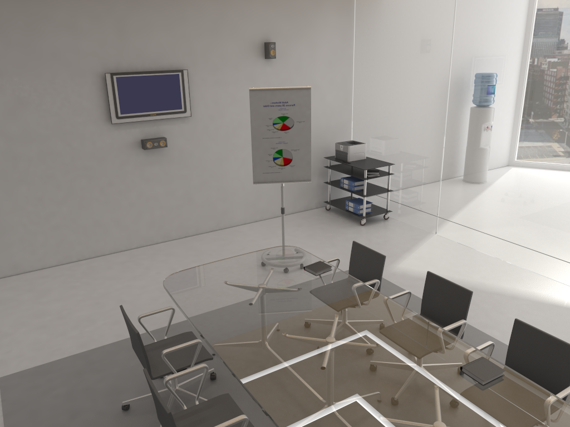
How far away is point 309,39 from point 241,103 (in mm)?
1398

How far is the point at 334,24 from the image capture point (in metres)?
7.24

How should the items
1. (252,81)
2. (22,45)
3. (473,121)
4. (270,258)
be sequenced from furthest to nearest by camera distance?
(252,81)
(473,121)
(22,45)
(270,258)

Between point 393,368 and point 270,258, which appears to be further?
point 270,258

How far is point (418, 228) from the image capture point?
7.04m

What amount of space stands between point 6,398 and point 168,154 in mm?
3508

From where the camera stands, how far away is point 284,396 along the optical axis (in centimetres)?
266

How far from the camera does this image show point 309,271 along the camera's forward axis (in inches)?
161

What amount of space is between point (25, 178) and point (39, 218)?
0.50 metres

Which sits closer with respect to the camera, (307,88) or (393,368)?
(393,368)

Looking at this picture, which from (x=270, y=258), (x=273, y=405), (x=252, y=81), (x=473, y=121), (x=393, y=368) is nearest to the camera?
(x=273, y=405)

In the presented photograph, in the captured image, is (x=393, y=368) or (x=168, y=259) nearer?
(x=393, y=368)

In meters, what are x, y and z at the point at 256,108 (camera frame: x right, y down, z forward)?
(-0.31, -1.13, 5.31)

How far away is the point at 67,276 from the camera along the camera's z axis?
228 inches

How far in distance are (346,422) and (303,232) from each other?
4.56 meters

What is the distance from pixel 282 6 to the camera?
6.73 m

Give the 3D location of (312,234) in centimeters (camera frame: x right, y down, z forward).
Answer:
(38, 30, 688)

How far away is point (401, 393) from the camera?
2.66 metres

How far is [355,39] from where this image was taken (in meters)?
7.44

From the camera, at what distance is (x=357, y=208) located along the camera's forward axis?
23.7 ft

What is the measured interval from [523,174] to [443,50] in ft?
6.03

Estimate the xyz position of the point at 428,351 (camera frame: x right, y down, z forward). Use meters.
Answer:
(0.88, 0.84, 3.02)

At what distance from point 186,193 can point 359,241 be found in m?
2.43
